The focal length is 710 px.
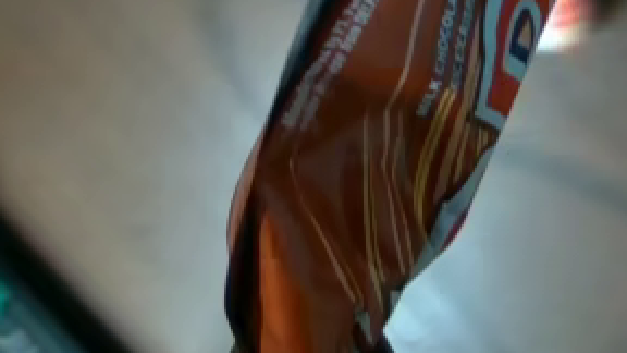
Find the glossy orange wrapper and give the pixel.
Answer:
[410, 110]

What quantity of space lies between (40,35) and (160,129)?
2.75 inches

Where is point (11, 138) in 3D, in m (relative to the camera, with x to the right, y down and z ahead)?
(-0.137, -0.017, 0.315)

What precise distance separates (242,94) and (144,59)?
1.80 inches

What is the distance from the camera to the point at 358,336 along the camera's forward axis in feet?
0.265

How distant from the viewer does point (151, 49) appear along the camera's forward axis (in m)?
0.265

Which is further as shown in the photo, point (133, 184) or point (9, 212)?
point (9, 212)

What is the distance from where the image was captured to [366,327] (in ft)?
0.269

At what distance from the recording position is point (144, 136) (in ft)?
0.913

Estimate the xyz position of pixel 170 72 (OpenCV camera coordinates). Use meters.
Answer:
(-0.054, -0.039, 0.264)

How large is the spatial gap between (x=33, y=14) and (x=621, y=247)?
0.781 ft

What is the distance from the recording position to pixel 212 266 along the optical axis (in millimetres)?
281

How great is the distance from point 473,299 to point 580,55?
8.5cm

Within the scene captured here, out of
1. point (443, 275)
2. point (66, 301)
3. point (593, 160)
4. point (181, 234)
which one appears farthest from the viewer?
point (66, 301)

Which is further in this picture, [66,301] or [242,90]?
[66,301]

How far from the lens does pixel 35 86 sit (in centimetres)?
29.9

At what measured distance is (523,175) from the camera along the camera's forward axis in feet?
0.706

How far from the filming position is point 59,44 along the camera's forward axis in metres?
0.286
